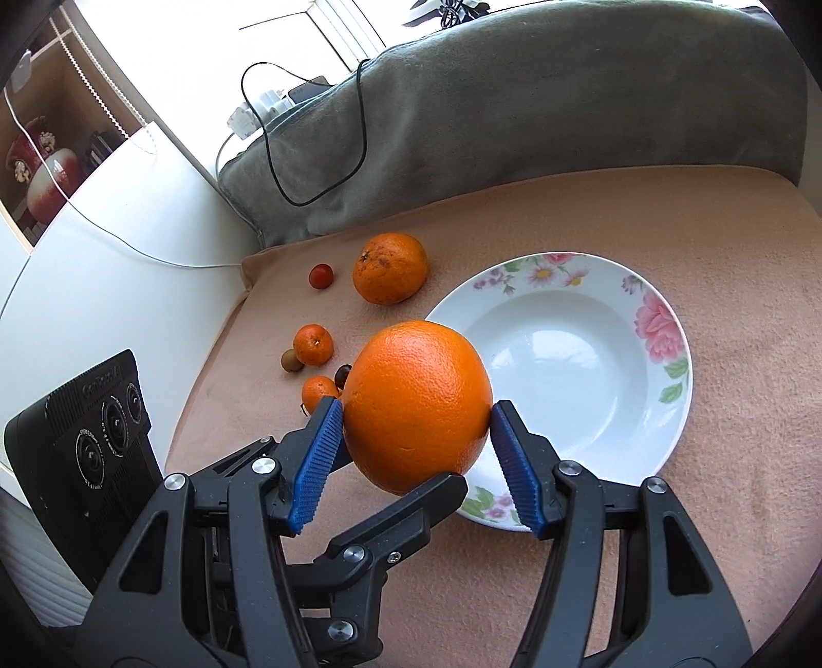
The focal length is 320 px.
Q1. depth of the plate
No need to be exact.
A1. About 19 cm.

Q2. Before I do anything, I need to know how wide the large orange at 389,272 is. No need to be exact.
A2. About 7 cm.

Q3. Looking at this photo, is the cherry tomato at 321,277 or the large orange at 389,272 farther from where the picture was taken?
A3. The cherry tomato.

